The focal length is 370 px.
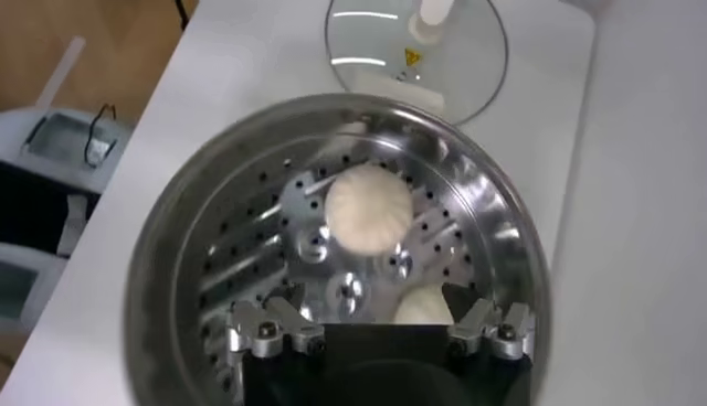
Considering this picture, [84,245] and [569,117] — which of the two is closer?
[84,245]

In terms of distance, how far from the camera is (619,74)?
0.56 metres

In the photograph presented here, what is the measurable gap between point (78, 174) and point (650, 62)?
1251 mm

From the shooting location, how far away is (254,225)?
0.32m

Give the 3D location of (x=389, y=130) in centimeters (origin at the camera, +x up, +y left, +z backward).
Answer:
(6.6, -2.7, -31.7)

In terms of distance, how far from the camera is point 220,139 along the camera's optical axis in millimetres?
253

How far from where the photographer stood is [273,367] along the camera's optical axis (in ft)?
0.47

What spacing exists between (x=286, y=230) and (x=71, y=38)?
4.768 ft

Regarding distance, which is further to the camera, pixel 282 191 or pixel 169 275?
pixel 282 191

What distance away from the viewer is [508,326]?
159mm

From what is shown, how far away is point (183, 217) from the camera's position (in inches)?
10.90

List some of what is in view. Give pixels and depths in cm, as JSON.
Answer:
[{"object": "steamer wall", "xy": [177, 276], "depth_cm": 28.8}]

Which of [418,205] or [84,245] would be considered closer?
[418,205]

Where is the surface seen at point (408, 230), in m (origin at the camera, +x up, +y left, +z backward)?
(-0.021, -0.046, -0.335)

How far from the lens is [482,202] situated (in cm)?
30.8

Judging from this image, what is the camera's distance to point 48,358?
1.347ft

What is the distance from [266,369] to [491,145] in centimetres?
47.2

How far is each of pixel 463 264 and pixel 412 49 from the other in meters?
0.35
